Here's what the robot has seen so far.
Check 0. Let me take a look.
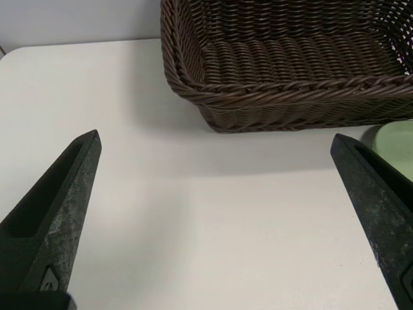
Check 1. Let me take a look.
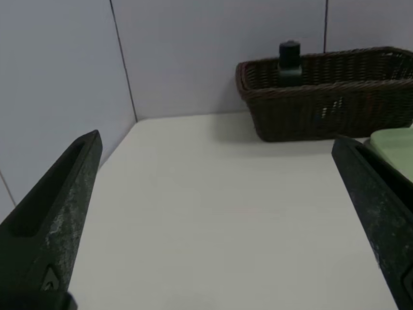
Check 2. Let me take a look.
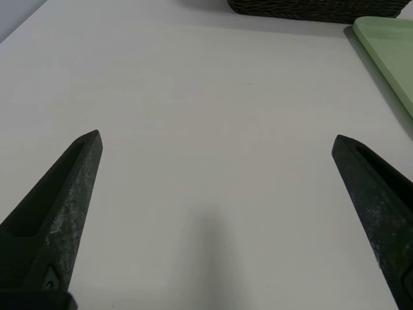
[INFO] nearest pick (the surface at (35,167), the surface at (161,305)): the surface at (161,305)
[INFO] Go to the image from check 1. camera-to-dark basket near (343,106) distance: 46.4 centimetres
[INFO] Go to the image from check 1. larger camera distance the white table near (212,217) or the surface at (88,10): the surface at (88,10)
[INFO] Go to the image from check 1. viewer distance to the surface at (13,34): 33.0 centimetres
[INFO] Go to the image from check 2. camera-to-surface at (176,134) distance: 25.7 centimetres
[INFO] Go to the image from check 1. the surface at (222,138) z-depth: 56.6 centimetres
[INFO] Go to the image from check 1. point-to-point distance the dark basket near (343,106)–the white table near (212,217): 25.9 centimetres
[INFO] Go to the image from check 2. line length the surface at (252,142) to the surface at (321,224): 8.4 centimetres
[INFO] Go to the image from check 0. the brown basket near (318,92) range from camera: 23.0 centimetres
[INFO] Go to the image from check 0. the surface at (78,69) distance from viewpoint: 38.6 centimetres
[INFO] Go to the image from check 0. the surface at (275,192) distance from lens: 29.6 centimetres
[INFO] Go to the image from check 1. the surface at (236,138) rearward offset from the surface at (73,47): 10.9 centimetres
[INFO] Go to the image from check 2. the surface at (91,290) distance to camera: 16.5 centimetres
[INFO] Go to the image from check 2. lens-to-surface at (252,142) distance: 25.7 centimetres
